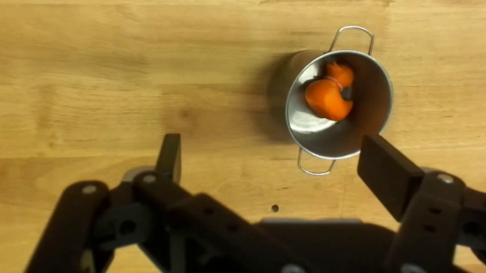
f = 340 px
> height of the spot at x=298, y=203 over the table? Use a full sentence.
Measured up from the table, the spot at x=298, y=203 is at 0.0 cm.
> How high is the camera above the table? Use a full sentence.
The lens's height over the table is 34.2 cm.
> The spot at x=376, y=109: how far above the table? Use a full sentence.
Relative to the table, the height of the spot at x=376, y=109 is 5.3 cm.
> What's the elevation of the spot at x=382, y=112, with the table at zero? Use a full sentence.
Relative to the table, the height of the spot at x=382, y=112 is 6.4 cm.
